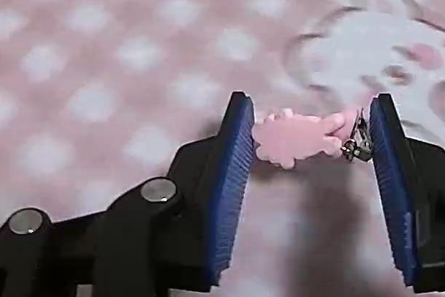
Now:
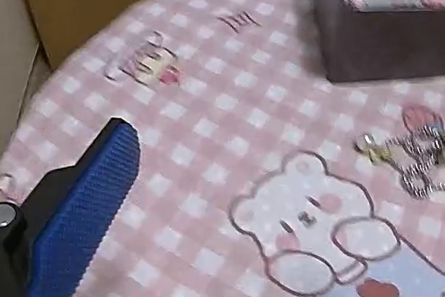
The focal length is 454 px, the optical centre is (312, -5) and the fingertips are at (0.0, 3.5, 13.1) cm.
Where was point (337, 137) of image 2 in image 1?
out of view
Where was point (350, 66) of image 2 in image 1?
out of view
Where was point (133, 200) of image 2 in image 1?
[140, 30]
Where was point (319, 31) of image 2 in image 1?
out of view
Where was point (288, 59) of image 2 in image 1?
out of view
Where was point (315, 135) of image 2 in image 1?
out of view
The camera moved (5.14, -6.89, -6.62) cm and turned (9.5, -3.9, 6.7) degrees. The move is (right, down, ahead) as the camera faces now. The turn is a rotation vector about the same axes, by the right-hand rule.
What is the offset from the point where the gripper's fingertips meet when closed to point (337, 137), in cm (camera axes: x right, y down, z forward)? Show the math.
Match in image 1: out of view, so can't triangulate
Depth by eye: about 27.1 cm
Right of the camera: about 1.6 cm
Down from the camera: about 8.8 cm
From the fingertips = (right, down, depth) - fingertips = (1.6, 8.8, 27.1) - (0.0, 3.5, 13.1) = (1.6, 5.3, 14.0) cm
Between the fingers? no
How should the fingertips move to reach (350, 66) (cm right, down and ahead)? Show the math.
Match in image 1: out of view, so can't triangulate
Depth by eye: about 29.8 cm
Right of the camera = (x - centre x) * depth / focal length = (350 - 312) * 29.8 / 454 = 2.5 cm
Down from the camera = (y - centre y) * depth / focal length = (66 - (-5)) * 29.8 / 454 = 4.7 cm
From the fingertips = (right, down, depth) - fingertips = (2.5, 4.7, 29.8) - (0.0, 3.5, 13.1) = (2.5, 1.2, 16.7) cm
Between the fingers? no
